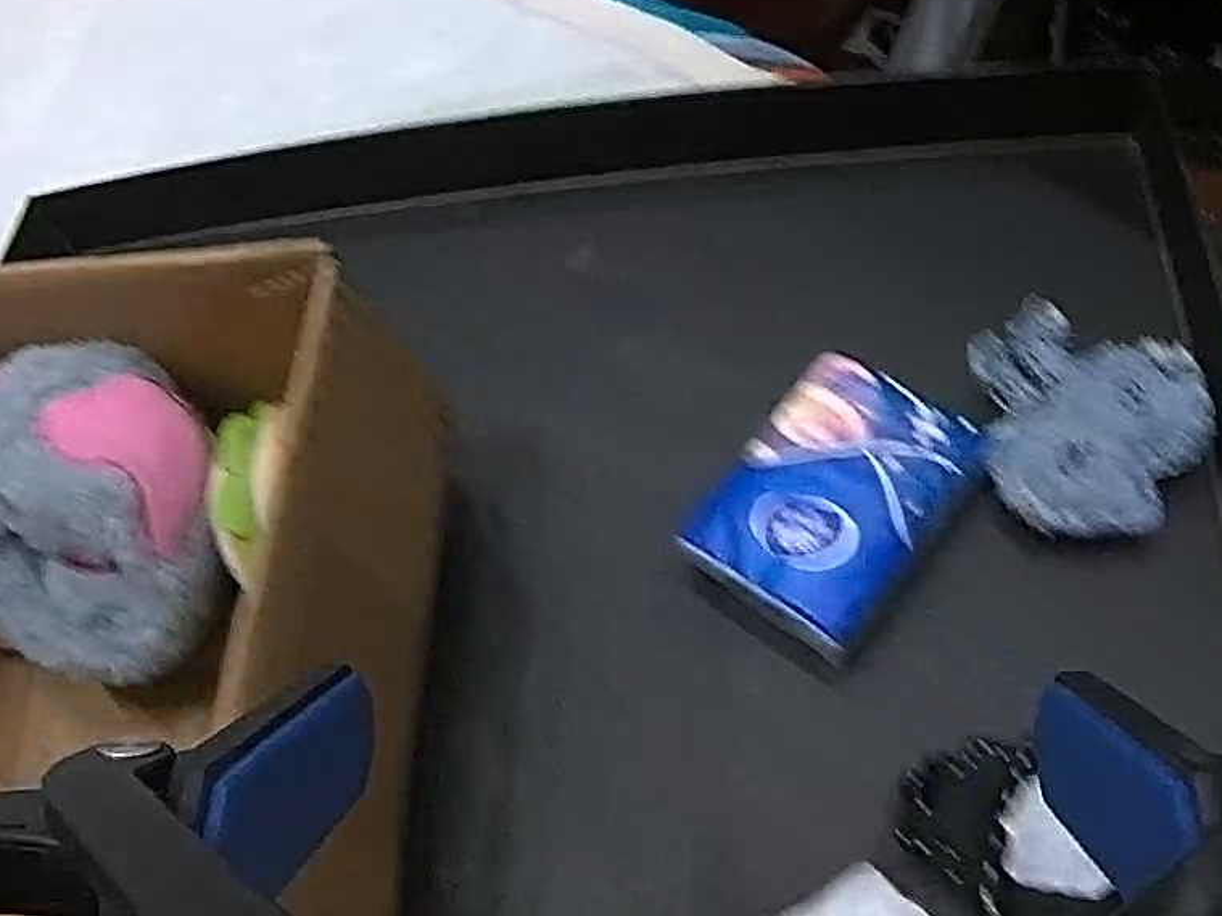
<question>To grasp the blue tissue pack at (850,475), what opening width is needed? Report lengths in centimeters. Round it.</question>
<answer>I'd say 5 cm.</answer>
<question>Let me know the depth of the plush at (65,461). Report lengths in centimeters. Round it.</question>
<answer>Roughly 27 cm from the viewpoint.</answer>
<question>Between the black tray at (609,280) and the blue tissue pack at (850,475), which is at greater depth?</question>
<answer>The farther one is the black tray.</answer>
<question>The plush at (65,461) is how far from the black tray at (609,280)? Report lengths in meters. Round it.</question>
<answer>It's about 0.18 m.</answer>
